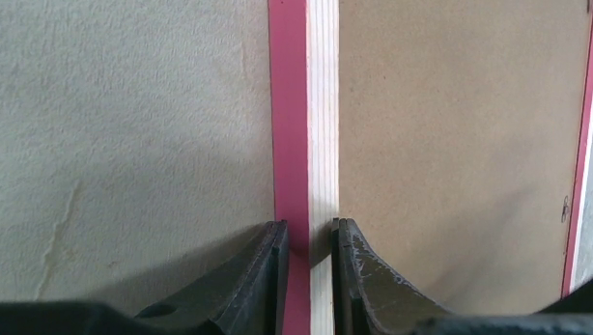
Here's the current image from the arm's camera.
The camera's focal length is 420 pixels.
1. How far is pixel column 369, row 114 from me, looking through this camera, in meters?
Approximately 0.176m.
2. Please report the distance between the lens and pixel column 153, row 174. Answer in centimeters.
I'd estimate 12.4cm.
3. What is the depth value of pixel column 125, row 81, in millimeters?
Its depth is about 116mm.
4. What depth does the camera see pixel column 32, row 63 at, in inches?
Around 4.0in.
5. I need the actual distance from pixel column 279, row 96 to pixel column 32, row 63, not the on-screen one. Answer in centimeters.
Somewhere around 7.1cm.
